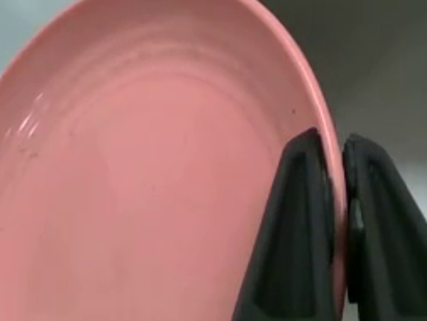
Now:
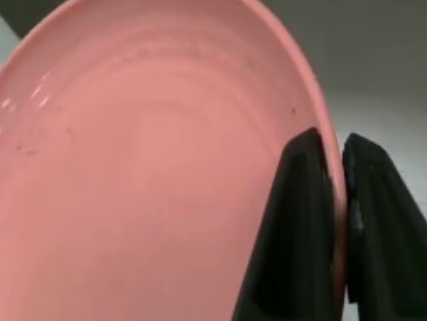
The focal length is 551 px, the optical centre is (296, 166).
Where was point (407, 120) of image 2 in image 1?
out of view
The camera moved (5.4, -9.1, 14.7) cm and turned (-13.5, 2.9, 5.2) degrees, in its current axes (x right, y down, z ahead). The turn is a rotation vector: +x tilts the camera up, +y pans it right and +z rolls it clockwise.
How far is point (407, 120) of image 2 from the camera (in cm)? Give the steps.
Match in image 1: out of view, so can't triangulate
Depth ≈ 34.8 cm
